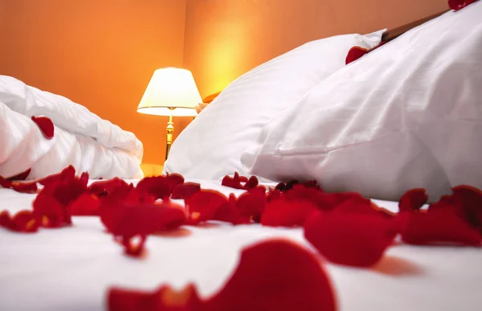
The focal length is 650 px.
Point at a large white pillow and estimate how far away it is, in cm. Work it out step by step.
Location: (255, 106)
Endpoints: (169, 172), (384, 30)
Size in pixels = √((384 - 169)² + (172 - 30)²) = 258 px
Actual size ≈ 62.5 cm
Depth = focal length · actual size / size in pixels = 650 · 62.5 / 258 = 157.5 cm
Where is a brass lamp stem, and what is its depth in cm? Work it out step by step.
Location: (169, 132)
Endpoints: (166, 159), (172, 108)
Size in pixels = √((172 - 166)² + (159 - 108)²) = 51 px
Actual size ≈ 21.2 cm
Depth = focal length · actual size / size in pixels = 650 · 21.2 / 51 = 270.2 cm
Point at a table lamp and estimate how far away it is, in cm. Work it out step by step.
Location: (170, 97)
Endpoints: (165, 158), (177, 67)
Size in pixels = √((177 - 165)² + (158 - 67)²) = 92 px
Actual size ≈ 35.3 cm
Depth = focal length · actual size / size in pixels = 650 · 35.3 / 92 = 249.4 cm
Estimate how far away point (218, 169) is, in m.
1.514
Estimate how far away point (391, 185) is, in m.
1.180
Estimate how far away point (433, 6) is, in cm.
168.5
